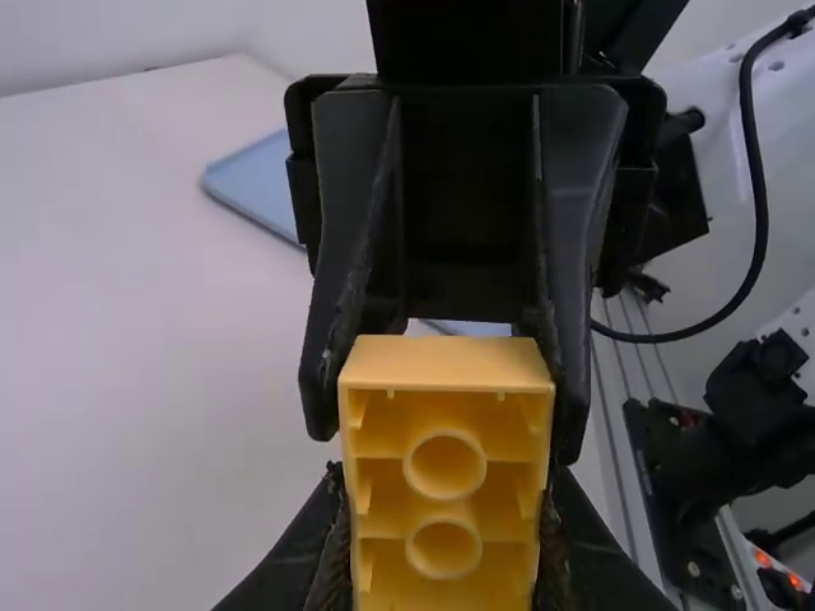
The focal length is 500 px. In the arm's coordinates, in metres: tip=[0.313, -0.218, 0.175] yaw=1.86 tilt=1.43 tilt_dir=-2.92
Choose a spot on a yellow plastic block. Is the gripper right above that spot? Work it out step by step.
Yellow plastic block: at (446, 416)
Spot straight below the gripper: (421, 490)
Gap right in the picture: about -0.008 m (measured in the arm's xy plane; from this camera angle, the point appears right of the landing spot)
Gap up in the picture: about -0.007 m (measured in the arm's xy plane; from this camera angle, the point appears above the landing spot)
Picture right, in the arm's axes = (cos(yaw), sin(yaw)) = (cos(1.86), sin(1.86)) = (-0.285, 0.958)
Picture up, in the arm's axes = (-sin(yaw), cos(yaw)) = (-0.958, -0.285)
Move = gap right * picture right + gap up * picture up = -0.008 * (-0.285, 0.958) + (-0.007) * (-0.958, -0.285) = (0.009, -0.006) m
Target = tip + move = (0.313, -0.218) + (0.009, -0.006) = (0.322, -0.224) m
Length of the move = sqrt(0.009^2 + (-0.006)^2) = 0.011 m
Lined up (within 0.02 m)? 0.011 < 0.02, so yes
